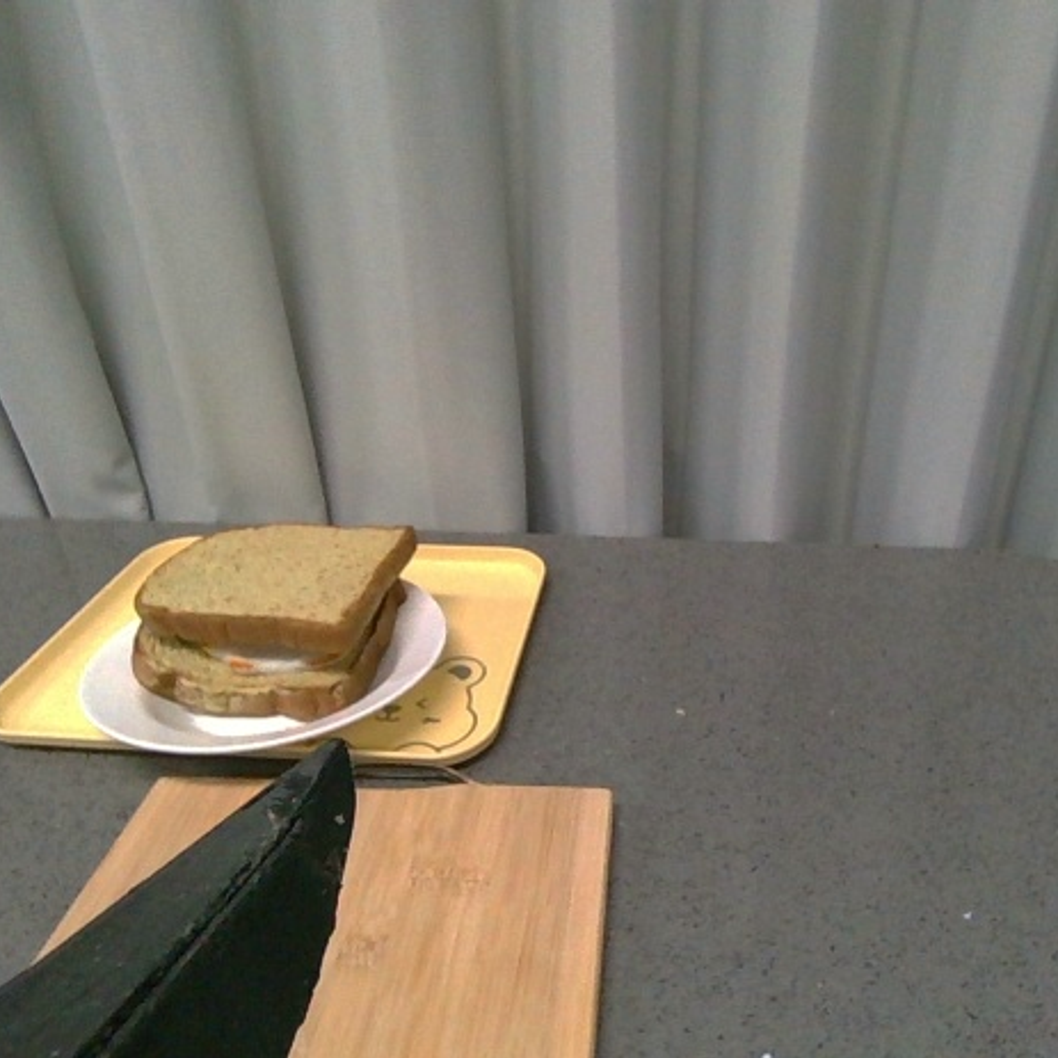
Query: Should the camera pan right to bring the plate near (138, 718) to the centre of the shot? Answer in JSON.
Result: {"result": "no"}
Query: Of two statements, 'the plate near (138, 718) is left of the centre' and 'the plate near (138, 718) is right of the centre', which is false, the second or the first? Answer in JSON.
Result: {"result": "the second"}
